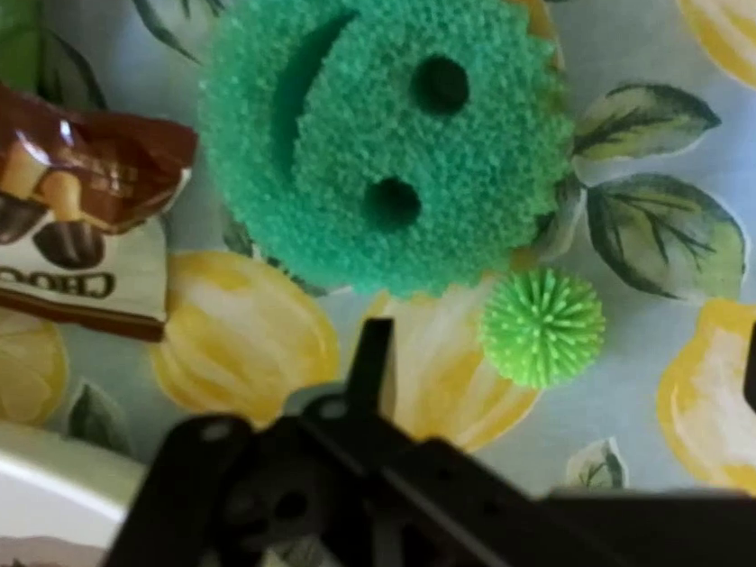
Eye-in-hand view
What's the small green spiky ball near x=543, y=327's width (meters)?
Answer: Around 0.037 m, I'd say.
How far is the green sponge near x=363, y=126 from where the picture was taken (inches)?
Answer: 6.7 in, roughly.
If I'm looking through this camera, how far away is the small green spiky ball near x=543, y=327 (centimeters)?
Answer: About 19.6 cm from the camera.
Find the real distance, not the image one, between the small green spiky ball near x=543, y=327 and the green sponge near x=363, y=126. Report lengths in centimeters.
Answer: 7.8 cm or so.
